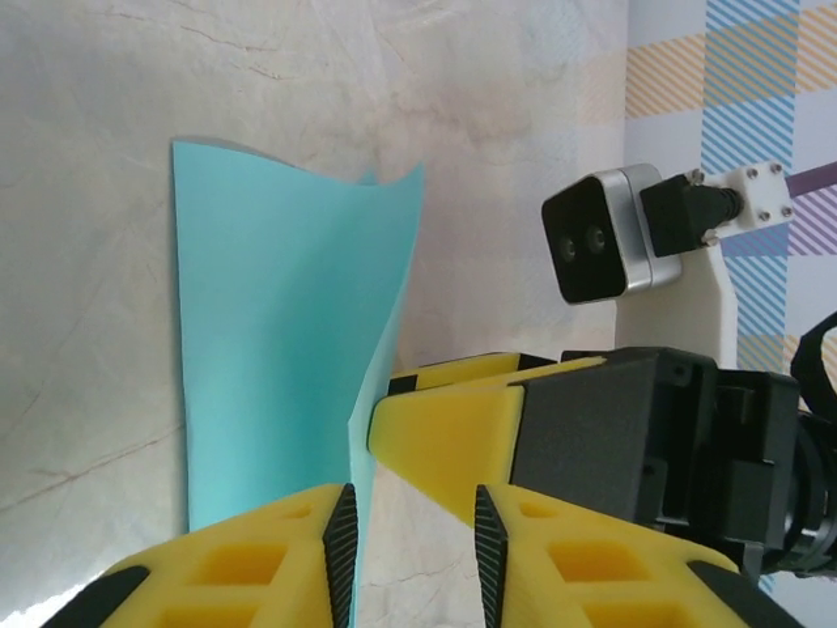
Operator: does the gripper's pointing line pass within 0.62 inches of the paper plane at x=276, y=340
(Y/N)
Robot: N
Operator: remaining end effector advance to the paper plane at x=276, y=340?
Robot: Roughly 0.056 metres.
